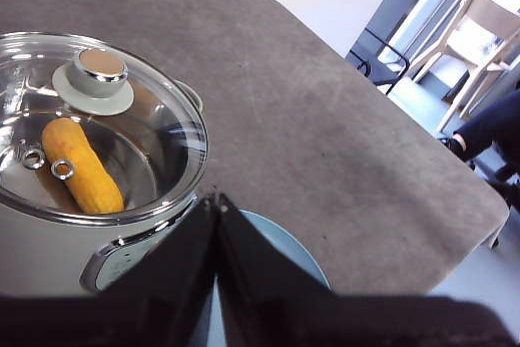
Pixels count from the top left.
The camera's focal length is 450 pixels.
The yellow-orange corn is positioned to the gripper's left.
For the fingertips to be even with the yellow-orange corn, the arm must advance 11 inches.
